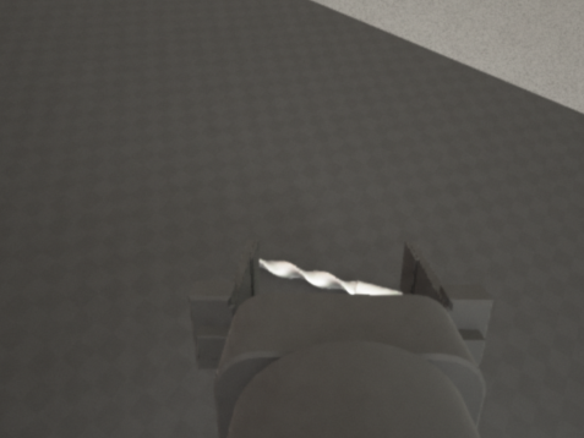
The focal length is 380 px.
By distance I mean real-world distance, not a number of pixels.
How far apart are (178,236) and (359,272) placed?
0.113 meters

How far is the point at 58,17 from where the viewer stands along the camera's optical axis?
34.8cm

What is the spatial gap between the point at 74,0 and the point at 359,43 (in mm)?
272

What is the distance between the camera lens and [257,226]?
0.798 feet

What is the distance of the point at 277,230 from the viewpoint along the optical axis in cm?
24.2

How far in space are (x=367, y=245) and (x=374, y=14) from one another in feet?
4.987

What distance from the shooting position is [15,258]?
0.224 meters

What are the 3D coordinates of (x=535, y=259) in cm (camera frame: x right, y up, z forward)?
(15.8, -2.6, 24.1)

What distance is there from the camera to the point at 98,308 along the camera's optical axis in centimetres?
21.1

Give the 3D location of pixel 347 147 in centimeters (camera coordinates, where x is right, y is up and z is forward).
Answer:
(4.2, 5.4, 28.3)

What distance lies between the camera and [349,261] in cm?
23.4

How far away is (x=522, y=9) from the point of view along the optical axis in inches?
61.96

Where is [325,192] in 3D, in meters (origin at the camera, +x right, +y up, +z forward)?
(0.023, 0.018, 0.260)

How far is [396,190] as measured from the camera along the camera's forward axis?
265mm

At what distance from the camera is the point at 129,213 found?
0.244 meters
